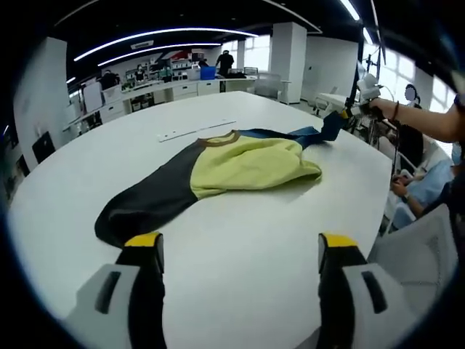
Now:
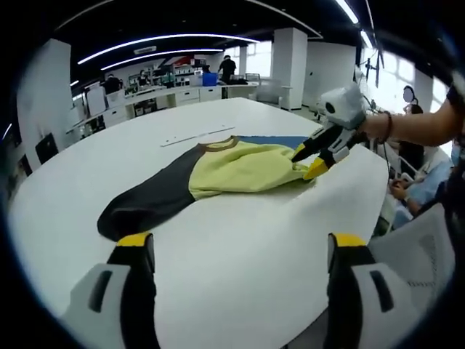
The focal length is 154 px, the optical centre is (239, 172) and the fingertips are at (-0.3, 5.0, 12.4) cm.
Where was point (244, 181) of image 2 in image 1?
[249, 178]
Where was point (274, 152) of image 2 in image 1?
[278, 146]
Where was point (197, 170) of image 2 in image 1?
[198, 167]
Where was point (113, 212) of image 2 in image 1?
[111, 215]
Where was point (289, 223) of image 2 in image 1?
[295, 222]
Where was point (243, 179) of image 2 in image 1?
[248, 175]
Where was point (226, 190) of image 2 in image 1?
[230, 188]
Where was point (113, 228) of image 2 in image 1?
[111, 232]
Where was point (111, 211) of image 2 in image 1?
[109, 213]
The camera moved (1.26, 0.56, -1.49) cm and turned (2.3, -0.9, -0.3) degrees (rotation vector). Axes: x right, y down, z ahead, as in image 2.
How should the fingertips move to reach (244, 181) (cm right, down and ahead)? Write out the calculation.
Match in image 1: (249, 178)
Lens distortion: small
Without the rotation = (249, 178) rotated by (-2.3, 0.9, 0.3) degrees = (251, 184)
Shift in x = 251 - 244 = 7 px, too small to triangulate
Estimated depth ≈ 30.4 cm
Right of the camera ≈ 1.1 cm
Down from the camera ≈ 1.9 cm
From the fingertips = (right, down, depth) - fingertips = (1.1, 1.9, 30.4) - (-0.3, 5.0, 12.4) = (1.4, -3.1, 18.0) cm
Is that point where the fingertips would close? no
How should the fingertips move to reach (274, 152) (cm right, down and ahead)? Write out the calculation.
Match in image 1: (278, 146)
Lens distortion: small
Without the rotation = (278, 146) rotated by (-2.3, 0.9, 0.3) degrees = (280, 152)
Shift in x = 280 - 274 = 6 px, too small to triangulate
Estimated depth ≈ 35.4 cm
Right of the camera ≈ 8.2 cm
Down from the camera ≈ -4.7 cm
From the fingertips = (right, down, depth) - fingertips = (8.2, -4.7, 35.4) - (-0.3, 5.0, 12.4) = (8.5, -9.7, 23.0) cm
Is that point where the fingertips would close? no
